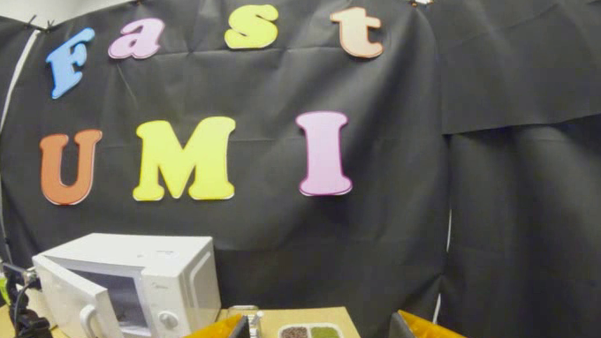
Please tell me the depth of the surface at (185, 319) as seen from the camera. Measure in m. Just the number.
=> 0.47
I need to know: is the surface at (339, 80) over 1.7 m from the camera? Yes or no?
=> No.
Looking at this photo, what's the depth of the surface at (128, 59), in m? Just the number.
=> 0.89
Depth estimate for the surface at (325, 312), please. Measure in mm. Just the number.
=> 778
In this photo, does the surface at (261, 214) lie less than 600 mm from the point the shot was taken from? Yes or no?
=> No.
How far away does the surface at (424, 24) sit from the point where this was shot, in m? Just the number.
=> 0.99
